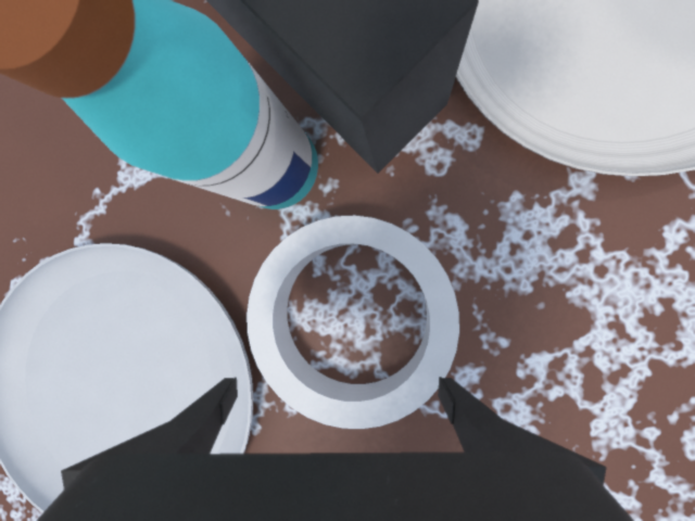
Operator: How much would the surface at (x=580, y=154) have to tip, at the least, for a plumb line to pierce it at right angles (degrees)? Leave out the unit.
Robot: 25
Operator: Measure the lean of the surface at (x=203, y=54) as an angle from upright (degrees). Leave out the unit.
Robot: 21
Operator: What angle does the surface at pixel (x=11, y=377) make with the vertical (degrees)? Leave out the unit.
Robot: 64
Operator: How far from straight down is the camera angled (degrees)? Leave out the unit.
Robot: 8
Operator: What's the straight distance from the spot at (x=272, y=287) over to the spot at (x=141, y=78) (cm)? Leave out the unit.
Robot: 11
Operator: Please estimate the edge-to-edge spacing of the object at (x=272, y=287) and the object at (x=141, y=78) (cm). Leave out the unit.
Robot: 2
